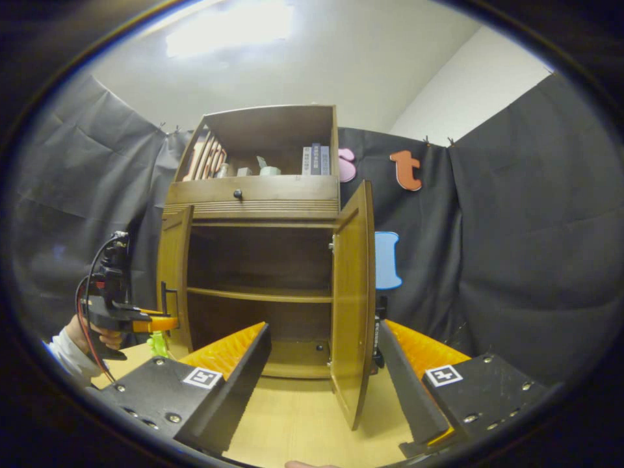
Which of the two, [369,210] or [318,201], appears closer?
[369,210]

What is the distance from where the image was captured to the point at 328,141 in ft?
3.147

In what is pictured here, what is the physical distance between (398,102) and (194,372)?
2793 mm

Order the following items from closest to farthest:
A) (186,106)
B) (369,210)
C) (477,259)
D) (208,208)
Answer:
1. (369,210)
2. (208,208)
3. (477,259)
4. (186,106)

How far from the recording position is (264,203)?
573mm

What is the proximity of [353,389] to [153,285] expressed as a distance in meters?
0.946

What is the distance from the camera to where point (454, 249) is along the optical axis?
895mm

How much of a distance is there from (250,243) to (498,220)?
1.150 metres

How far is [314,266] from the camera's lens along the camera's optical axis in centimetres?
83.4

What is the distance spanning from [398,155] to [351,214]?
3.217ft

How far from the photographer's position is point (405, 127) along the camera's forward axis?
1889mm

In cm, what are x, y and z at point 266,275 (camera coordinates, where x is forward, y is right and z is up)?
(82.6, -18.7, -19.5)

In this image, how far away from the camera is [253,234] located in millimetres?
699

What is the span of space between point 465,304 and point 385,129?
8.550 feet

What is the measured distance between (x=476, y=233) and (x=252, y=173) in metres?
1.190

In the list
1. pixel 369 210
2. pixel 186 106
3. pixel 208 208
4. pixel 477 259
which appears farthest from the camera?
pixel 186 106

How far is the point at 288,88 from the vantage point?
5.683ft

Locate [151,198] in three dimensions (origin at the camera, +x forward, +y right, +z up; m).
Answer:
(0.830, -0.833, 0.212)

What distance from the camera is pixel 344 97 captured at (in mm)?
1892

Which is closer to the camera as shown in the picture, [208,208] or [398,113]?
[208,208]

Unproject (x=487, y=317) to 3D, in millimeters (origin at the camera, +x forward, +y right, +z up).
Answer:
(612, 786, -425)

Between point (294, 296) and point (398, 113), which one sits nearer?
point (294, 296)

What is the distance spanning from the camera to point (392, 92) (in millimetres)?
1716
